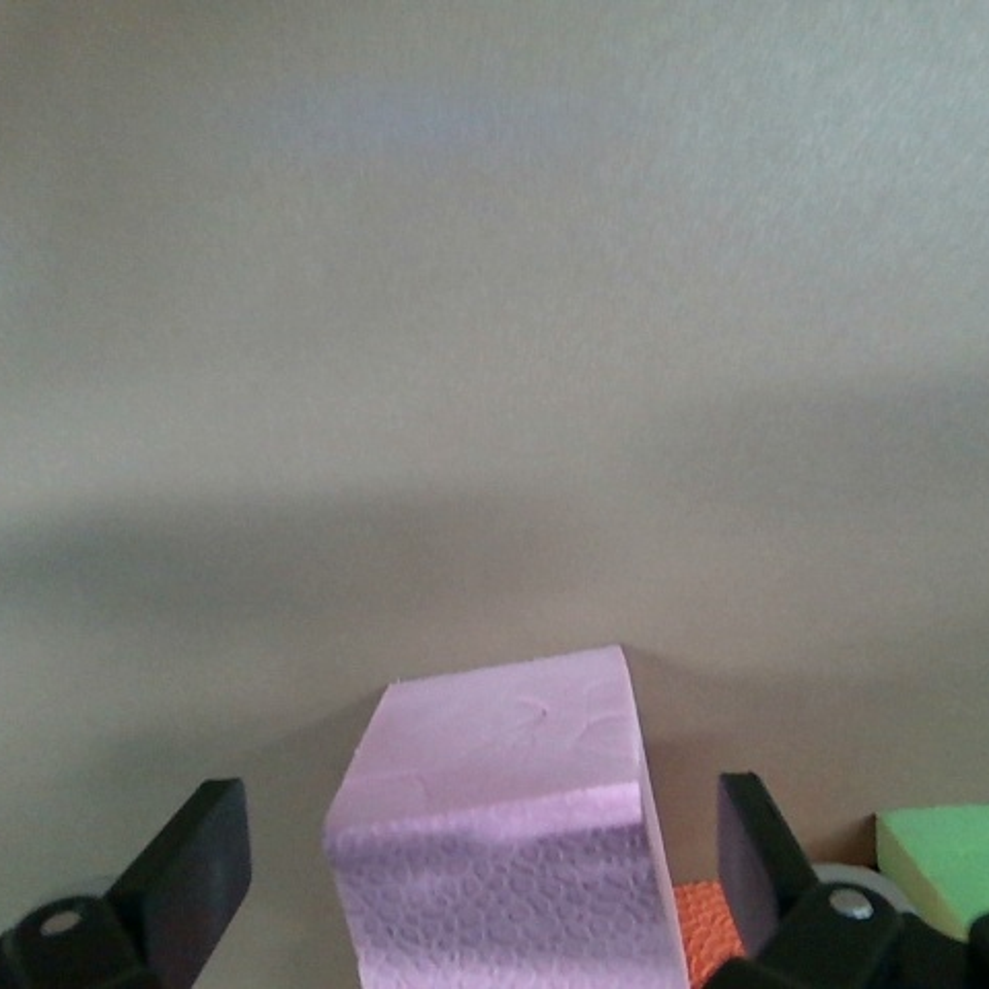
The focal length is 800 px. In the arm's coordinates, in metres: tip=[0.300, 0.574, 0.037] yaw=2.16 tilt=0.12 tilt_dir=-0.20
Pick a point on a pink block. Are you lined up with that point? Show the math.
Pink block: at (503, 837)
Going straight down, the gripper lands at: (486, 787)
Offset right in the image ~ 0.007 m
Offset up in the image ~ 0.009 m, ignoring height (the point only appears below the landing spot because of the viewpoint)
Image right, in the arm's axes = (cos(yaw), sin(yaw)) = (cos(2.16), sin(2.16)) = (-0.556, 0.831)
Image up, in the arm's axes = (-sin(yaw), cos(yaw)) = (-0.831, -0.556)
Move = offset right * image right + offset up * image up = 0.007 * (-0.556, 0.831) + 0.009 * (-0.831, -0.556) = (-0.011, 0.001) m
New position = tip + move = (0.300, 0.574) + (-0.011, 0.001) = (0.289, 0.575) m
Distance to move = sqrt((-0.011)**2 + 0.001**2) = 0.011 m
Lined up (within 0.02 m)? 0.011 < 0.02, so yes
